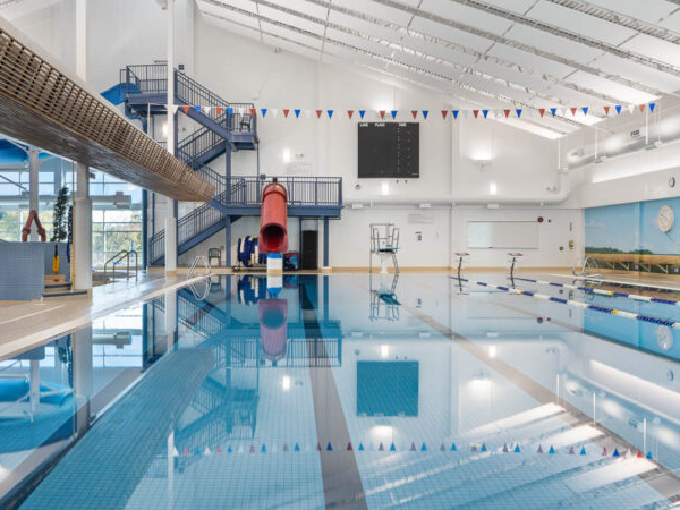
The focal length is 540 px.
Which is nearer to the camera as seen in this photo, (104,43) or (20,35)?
(20,35)

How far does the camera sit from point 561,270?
61.5ft

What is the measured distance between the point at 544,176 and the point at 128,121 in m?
14.3

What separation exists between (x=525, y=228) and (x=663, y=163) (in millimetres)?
4912

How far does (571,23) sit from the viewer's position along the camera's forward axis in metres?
9.67

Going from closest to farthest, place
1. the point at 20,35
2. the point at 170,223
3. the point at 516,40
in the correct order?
the point at 20,35 → the point at 516,40 → the point at 170,223

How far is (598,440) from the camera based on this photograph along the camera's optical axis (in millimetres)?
2797

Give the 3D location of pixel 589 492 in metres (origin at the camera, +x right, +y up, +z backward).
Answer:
(0.97, -0.92, -2.21)

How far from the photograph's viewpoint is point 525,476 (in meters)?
2.33

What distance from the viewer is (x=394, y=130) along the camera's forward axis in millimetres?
17369

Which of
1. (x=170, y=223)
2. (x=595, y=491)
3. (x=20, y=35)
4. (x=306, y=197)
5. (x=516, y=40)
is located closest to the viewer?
(x=595, y=491)

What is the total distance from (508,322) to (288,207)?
10200 mm

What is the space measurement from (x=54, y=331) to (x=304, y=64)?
14.2 meters

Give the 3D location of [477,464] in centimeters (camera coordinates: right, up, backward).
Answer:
(60, -92, -245)

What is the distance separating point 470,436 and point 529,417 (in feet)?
1.73

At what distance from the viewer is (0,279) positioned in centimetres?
784

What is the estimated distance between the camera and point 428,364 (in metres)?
4.41

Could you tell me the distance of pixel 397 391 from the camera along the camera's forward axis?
3614 mm

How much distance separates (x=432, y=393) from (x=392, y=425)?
70 cm

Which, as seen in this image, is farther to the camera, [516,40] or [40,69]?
[516,40]

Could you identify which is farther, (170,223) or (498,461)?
(170,223)

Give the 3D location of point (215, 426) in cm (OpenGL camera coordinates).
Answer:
(-66, -91, -283)

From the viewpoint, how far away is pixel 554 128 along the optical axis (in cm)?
1692
